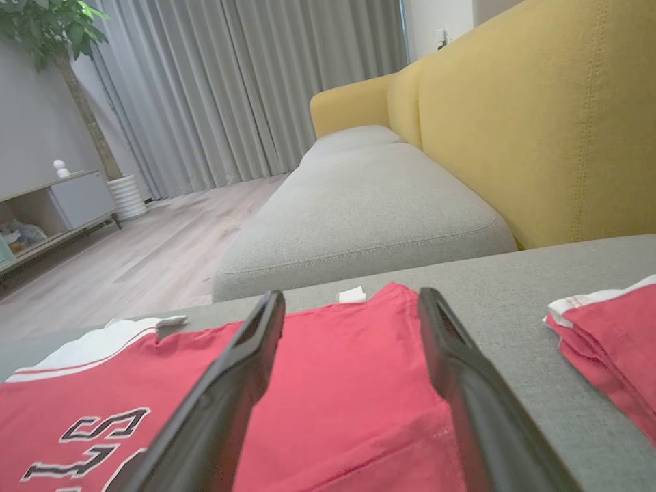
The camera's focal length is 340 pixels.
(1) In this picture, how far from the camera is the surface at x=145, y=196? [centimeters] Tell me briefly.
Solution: From the viewpoint of this photo, the surface at x=145, y=196 is 382.1 centimeters away.
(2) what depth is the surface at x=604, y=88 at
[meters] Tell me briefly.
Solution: The depth of the surface at x=604, y=88 is 0.399 meters.
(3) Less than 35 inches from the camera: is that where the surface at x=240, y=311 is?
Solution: Yes.
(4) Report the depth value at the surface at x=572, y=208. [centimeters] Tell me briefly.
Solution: In this image, the depth of the surface at x=572, y=208 is roughly 47.3 centimeters.
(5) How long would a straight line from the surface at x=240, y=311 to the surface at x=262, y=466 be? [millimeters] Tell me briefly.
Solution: Between the surface at x=240, y=311 and the surface at x=262, y=466, the distance is 210 millimeters.
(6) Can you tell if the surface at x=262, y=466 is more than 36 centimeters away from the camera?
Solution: No.
